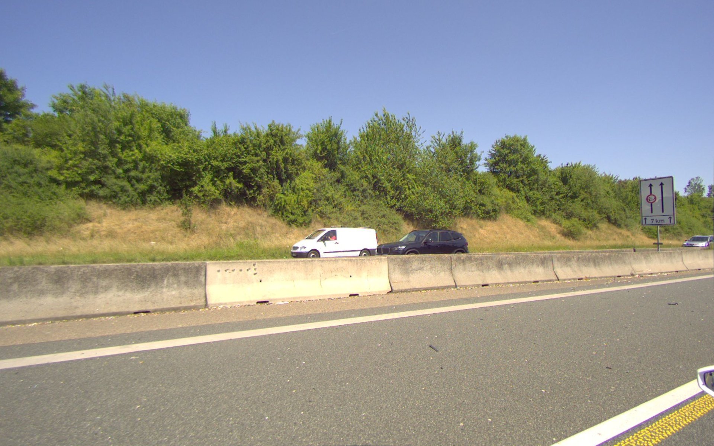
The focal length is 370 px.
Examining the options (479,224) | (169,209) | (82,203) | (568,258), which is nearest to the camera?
(568,258)

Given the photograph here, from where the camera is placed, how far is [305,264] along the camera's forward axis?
7708mm

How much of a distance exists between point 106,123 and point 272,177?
12.9 metres

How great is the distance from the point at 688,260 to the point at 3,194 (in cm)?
3598

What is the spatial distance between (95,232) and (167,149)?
26.7 ft

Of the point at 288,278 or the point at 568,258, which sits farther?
the point at 568,258

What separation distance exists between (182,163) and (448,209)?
2790 cm

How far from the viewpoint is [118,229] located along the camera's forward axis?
2421cm

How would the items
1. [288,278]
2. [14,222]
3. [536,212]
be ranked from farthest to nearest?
1. [536,212]
2. [14,222]
3. [288,278]

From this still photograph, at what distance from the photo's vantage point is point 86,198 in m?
26.0

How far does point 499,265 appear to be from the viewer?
10.5m

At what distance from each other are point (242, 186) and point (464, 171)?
1094 inches

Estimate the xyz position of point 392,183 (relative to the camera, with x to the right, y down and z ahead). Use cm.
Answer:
(367, -448, 4056)

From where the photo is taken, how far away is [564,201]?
5854cm

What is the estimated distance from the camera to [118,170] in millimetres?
27057

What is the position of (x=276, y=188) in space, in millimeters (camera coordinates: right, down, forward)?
(-7520, -3212, 33275)

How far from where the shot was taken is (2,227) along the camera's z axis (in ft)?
69.4

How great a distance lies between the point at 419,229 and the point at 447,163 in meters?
12.9

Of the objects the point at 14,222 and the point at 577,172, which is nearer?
the point at 14,222

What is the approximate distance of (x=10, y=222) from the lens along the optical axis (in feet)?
70.2

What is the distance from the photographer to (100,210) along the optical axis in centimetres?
2537

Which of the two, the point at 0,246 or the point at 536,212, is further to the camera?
the point at 536,212

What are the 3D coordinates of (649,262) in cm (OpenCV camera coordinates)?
(1100, 136, 1388)
